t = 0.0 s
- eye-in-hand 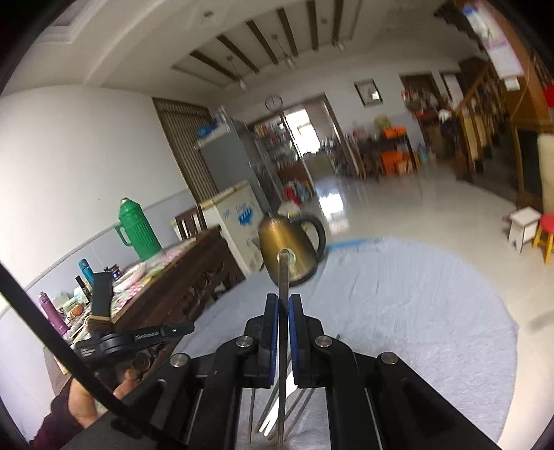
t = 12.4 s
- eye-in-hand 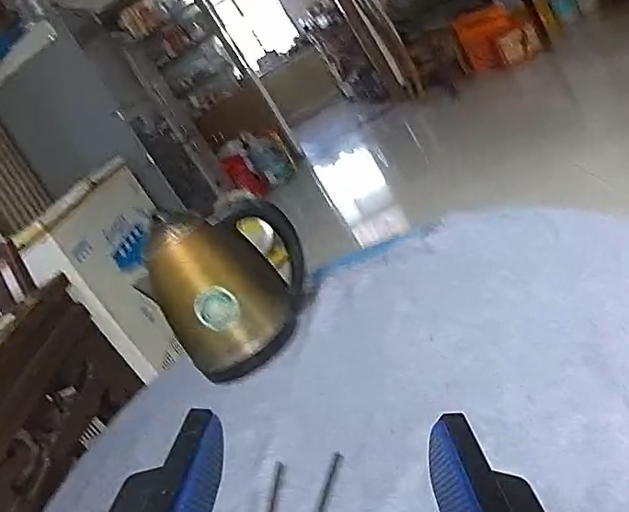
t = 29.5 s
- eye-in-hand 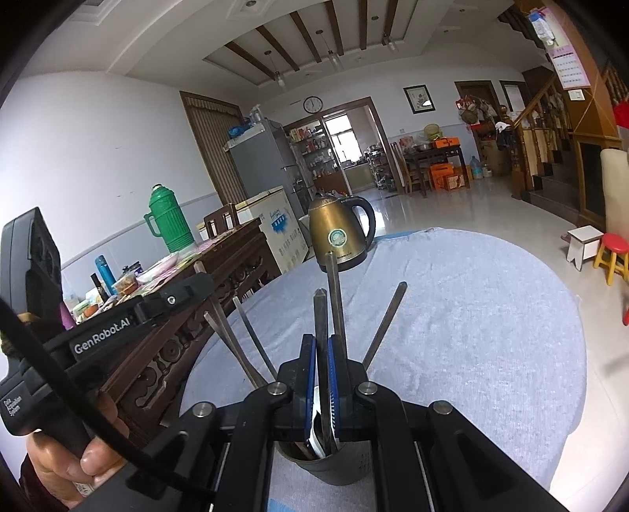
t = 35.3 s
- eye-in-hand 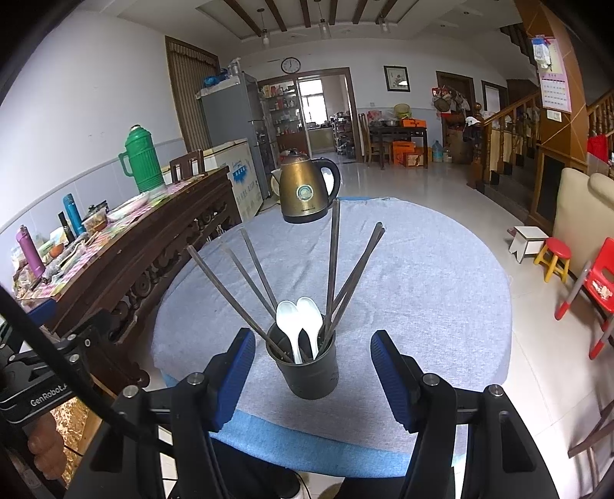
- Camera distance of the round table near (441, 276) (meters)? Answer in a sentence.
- Its depth is about 0.43 meters.
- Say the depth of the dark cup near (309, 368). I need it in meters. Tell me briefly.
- 0.23 meters, roughly.
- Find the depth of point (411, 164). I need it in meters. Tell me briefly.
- Roughly 3.53 meters from the viewpoint.
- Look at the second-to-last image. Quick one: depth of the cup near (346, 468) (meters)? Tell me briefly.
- 0.17 meters from the camera.
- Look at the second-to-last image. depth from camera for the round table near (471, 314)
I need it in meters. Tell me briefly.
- Close to 0.34 meters.
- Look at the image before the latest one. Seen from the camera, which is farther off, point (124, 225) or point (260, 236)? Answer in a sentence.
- The more distant is point (124, 225).
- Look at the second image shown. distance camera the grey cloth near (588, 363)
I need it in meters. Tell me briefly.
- Estimated at 0.42 meters.
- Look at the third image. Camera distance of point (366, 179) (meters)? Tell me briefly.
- Around 4.46 meters.
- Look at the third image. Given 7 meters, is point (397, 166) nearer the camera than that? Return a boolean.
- true
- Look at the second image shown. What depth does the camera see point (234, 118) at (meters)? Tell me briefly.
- Roughly 4.44 meters from the viewpoint.
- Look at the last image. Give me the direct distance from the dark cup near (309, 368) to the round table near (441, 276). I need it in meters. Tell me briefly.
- 0.35 meters
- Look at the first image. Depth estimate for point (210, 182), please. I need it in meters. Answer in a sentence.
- It's roughly 2.78 meters from the lens.
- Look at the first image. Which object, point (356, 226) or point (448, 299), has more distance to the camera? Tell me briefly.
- Point (356, 226), by depth.
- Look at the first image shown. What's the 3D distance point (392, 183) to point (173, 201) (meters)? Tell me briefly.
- Just about 3.20 meters.
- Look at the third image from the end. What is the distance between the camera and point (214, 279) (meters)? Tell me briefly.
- About 0.68 meters.
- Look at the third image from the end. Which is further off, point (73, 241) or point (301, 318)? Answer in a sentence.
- That's point (73, 241).
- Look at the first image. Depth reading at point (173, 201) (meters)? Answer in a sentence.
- The camera is 2.05 meters from point (173, 201).
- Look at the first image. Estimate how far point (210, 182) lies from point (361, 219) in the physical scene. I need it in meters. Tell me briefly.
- Estimated: 2.05 meters.
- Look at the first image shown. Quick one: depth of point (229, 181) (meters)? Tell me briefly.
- About 2.79 meters.
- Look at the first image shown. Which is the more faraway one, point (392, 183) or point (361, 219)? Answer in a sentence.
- Point (392, 183) lies farther out.
